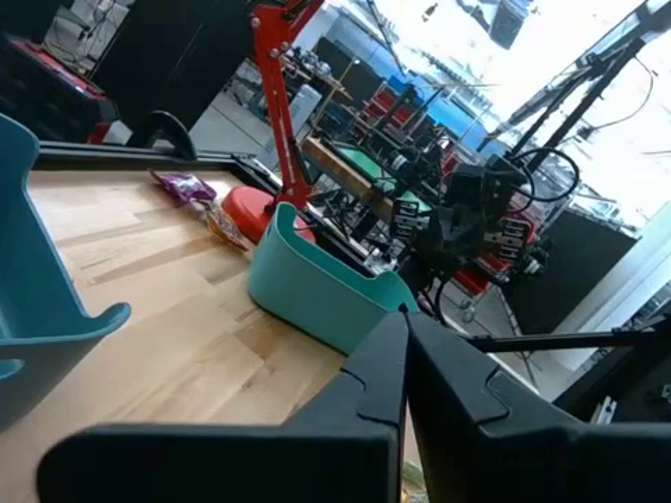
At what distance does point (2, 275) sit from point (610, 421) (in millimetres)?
803

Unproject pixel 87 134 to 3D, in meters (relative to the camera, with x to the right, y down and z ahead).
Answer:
(-1.114, -0.526, 2.114)

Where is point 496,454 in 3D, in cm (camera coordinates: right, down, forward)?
(1.9, 2.4, 5.1)

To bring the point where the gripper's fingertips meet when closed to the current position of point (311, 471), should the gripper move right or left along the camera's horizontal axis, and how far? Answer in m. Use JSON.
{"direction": "left", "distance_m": 0.020}

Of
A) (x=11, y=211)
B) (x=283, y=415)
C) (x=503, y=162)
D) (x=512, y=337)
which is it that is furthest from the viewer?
(x=512, y=337)

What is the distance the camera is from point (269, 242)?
47.5cm

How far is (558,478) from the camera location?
3.8cm

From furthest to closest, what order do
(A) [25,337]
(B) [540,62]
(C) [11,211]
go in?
(B) [540,62], (C) [11,211], (A) [25,337]

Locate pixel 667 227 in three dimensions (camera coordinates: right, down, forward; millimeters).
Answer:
(3272, -243, 4206)

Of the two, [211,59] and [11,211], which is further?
[211,59]

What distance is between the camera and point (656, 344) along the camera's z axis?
673 millimetres

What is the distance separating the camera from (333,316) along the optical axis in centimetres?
48.4

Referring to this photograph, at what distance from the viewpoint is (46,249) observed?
0.284 metres

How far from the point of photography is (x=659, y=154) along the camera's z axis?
4.321 metres

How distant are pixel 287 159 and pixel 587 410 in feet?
2.077

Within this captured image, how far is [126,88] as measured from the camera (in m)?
3.100

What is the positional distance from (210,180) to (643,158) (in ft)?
16.623

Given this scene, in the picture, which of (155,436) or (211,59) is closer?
(155,436)

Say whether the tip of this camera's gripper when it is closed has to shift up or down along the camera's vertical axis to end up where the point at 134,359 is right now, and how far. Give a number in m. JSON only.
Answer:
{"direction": "down", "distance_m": 0.056}

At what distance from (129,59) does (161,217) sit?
306.6 centimetres

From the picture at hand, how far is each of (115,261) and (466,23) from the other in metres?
5.288

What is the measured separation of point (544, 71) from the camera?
14.941 ft

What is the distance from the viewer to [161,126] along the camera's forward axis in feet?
2.171

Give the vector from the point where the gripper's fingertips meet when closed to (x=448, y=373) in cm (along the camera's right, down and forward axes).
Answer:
(0.0, 0.0, -3.6)

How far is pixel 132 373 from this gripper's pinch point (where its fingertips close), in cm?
26.5

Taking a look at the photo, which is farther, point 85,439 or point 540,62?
point 540,62

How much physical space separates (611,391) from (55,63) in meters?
2.469
